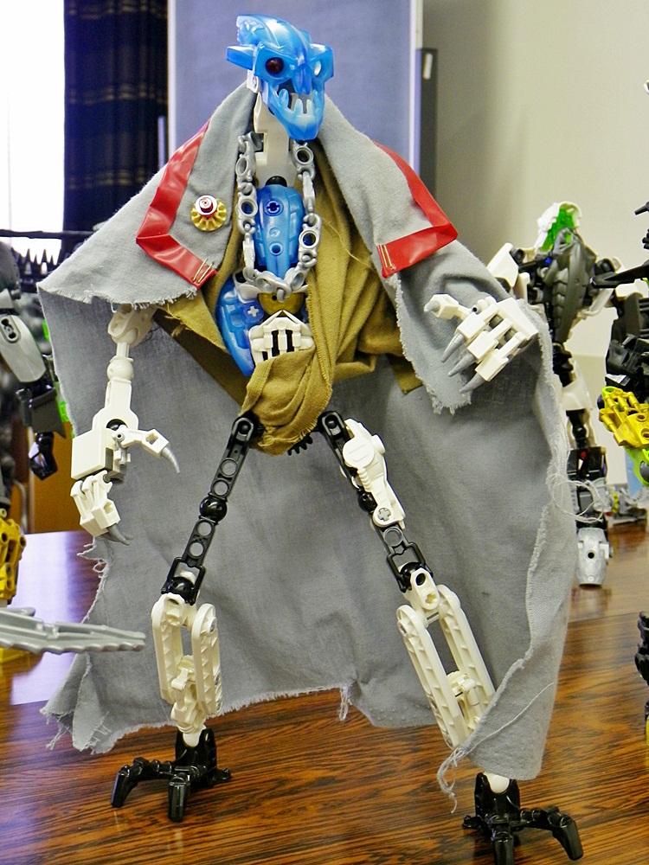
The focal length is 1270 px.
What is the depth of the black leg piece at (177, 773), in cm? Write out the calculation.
Endpoints: (111, 806), (215, 741)
Actual size ≈ 4.5 cm
Size in the image = √((215 − 111)² + (806 − 741)²) = 123 px
Distance from the camera = focal length × actual size ÷ size in the image = 1270 × 4.5 ÷ 123 = 46.5 cm
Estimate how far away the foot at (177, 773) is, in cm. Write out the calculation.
Endpoints: (111, 806), (215, 741)
Actual size ≈ 4.5 cm
Size in the image = √((215 − 111)² + (806 − 741)²) = 123 px
Distance from the camera = focal length × actual size ÷ size in the image = 1270 × 4.5 ÷ 123 = 46.5 cm
